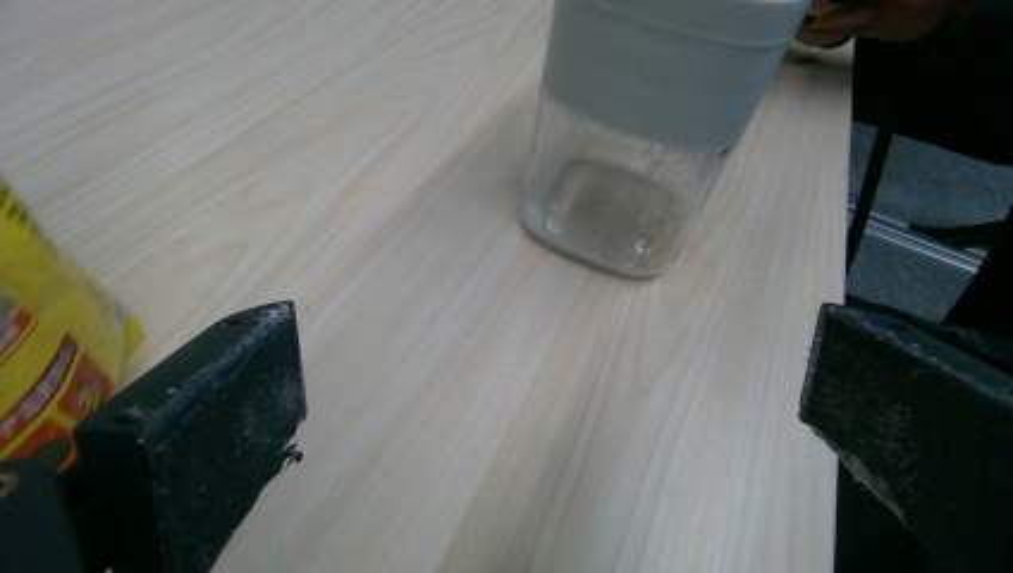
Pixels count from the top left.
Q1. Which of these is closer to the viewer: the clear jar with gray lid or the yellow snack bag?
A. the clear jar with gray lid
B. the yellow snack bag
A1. B

